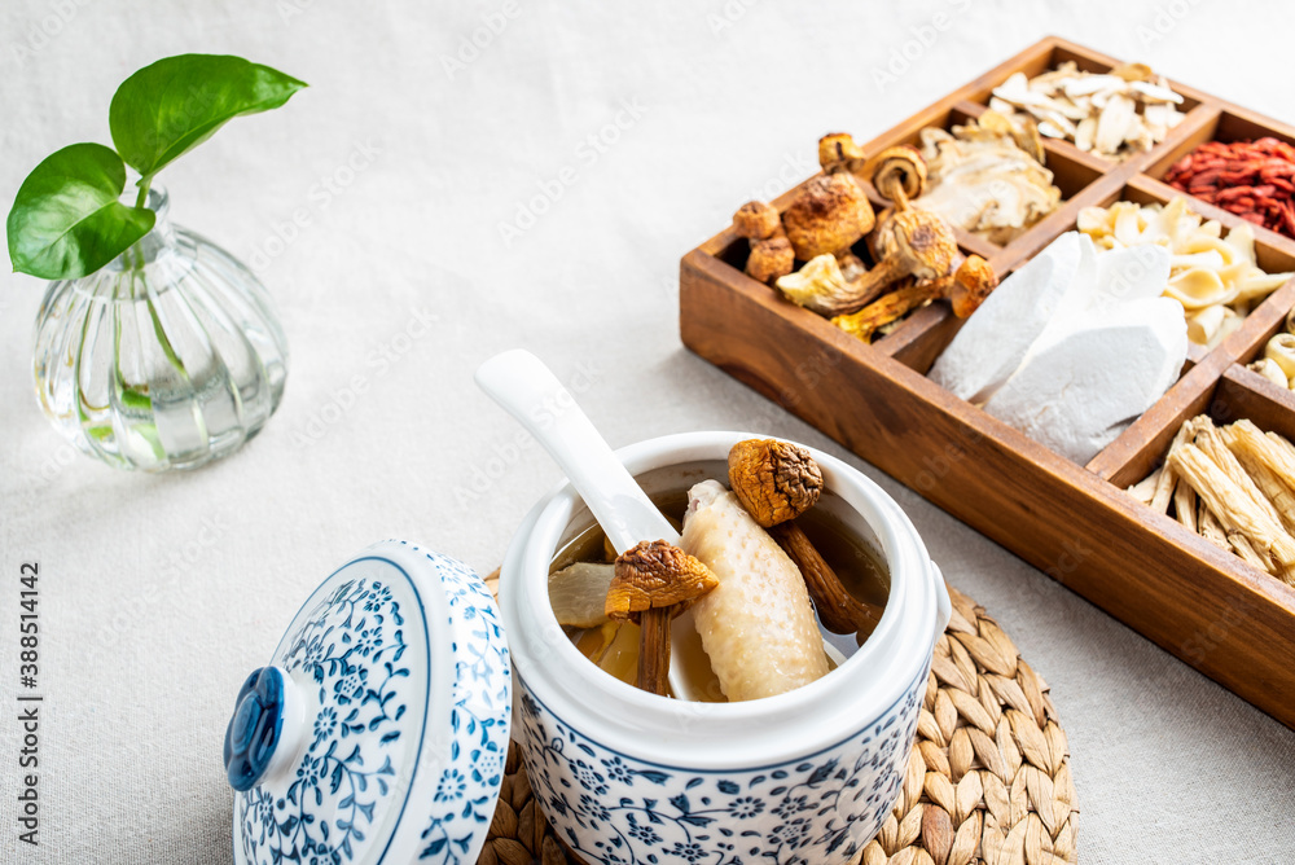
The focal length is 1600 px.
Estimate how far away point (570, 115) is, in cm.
77.6
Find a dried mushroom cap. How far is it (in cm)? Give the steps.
Pixel: (655, 580)
Edges: (608, 593), (707, 567)
Apparent span = √((707 - 608)² + (593 - 567)²) = 102 px
True span ≈ 2.4 cm
Distance = focal length · true span / apparent span = 1600 · 2.4 / 102 = 37.6 cm
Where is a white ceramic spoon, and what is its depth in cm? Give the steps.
Pixel: (579, 457)
Edges: (506, 351), (688, 698)
Apparent span = √((688 - 506)² + (698 - 351)²) = 392 px
True span ≈ 10.0 cm
Distance = focal length · true span / apparent span = 1600 · 10.0 / 392 = 40.8 cm
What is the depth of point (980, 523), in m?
0.535
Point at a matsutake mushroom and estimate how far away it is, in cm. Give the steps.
Pixel: (778, 509)
Edges: (747, 439), (854, 631)
Apparent span = √((854 - 747)² + (631 - 439)²) = 220 px
True span ≈ 5.5 cm
Distance = focal length · true span / apparent span = 1600 · 5.5 / 220 = 40.0 cm
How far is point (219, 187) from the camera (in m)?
0.718
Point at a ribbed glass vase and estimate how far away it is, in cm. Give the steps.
Pixel: (159, 354)
Edges: (40, 400), (271, 310)
Apparent span = √((271 - 40)² + (400 - 310)²) = 248 px
True span ≈ 8.4 cm
Distance = focal length · true span / apparent span = 1600 · 8.4 / 248 = 54.2 cm
